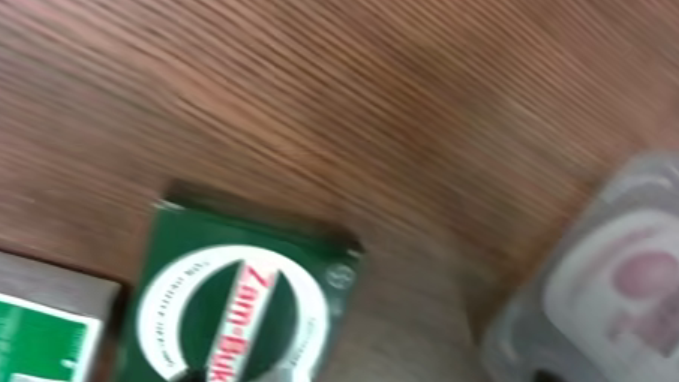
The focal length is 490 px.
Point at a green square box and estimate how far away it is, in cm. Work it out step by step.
Pixel: (248, 274)
Opposite edges: (141, 281), (332, 333)
Size in the image = √((332 - 141)² + (333 - 281)²) = 198 px
Real size ≈ 6.0 cm
Distance from the camera = focal length · real size / size in the image = 490 · 6.0 / 198 = 14.8 cm
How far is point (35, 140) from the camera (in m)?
0.141
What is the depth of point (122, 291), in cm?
16.3
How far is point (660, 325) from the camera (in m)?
0.138
